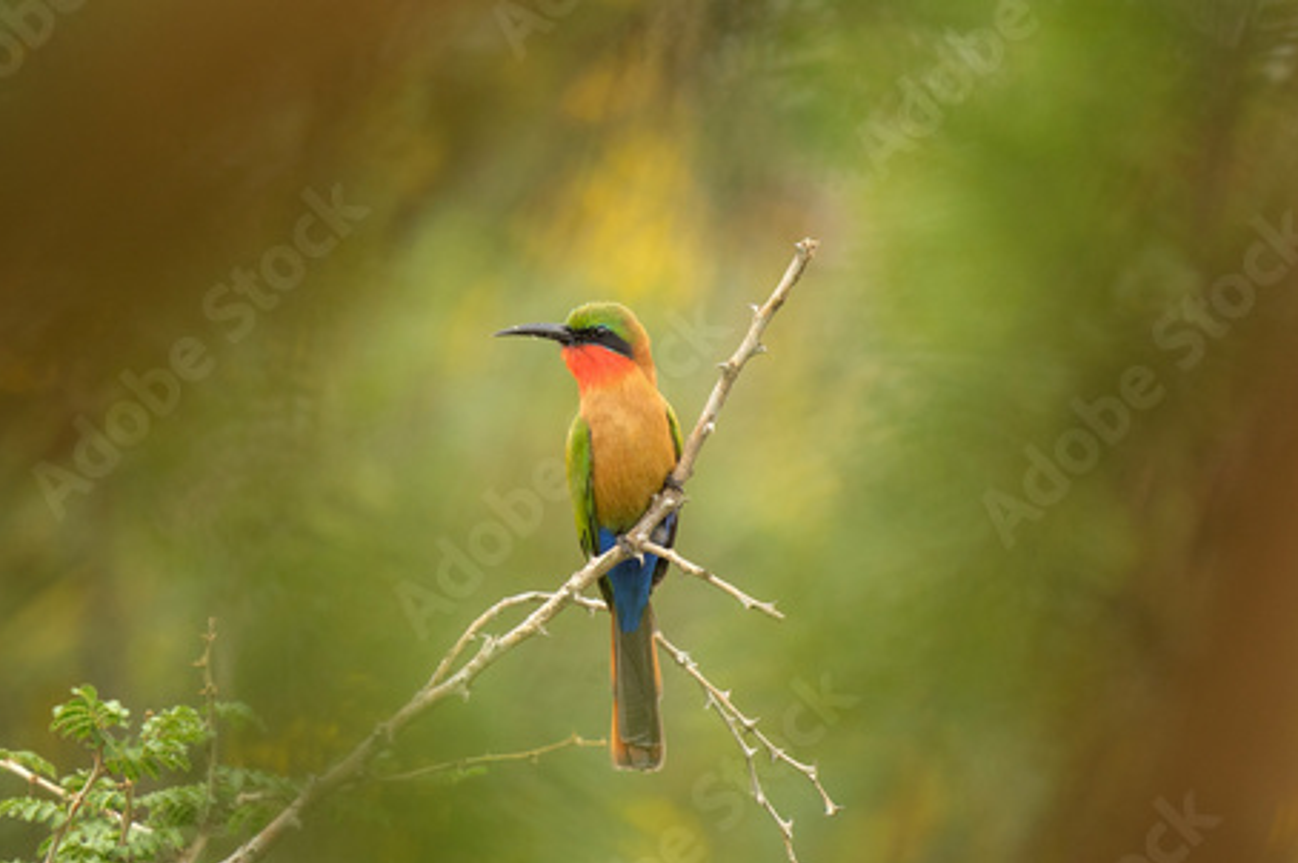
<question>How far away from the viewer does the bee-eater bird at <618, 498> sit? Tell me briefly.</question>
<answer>Close to 100.6 centimetres.</answer>
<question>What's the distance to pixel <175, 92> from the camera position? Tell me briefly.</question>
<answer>Looks like 79.9 centimetres.</answer>
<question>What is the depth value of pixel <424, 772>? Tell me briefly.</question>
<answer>Looks like 78.2 centimetres.</answer>
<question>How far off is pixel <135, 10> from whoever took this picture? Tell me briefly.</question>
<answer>Estimated at 81.7 centimetres.</answer>
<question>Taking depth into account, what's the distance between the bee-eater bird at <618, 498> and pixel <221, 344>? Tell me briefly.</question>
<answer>Just about 18.7 centimetres.</answer>
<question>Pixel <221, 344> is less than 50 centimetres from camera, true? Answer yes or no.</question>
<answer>no</answer>
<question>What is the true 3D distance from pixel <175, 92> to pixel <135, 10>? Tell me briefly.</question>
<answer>My estimate is 4.0 centimetres.</answer>
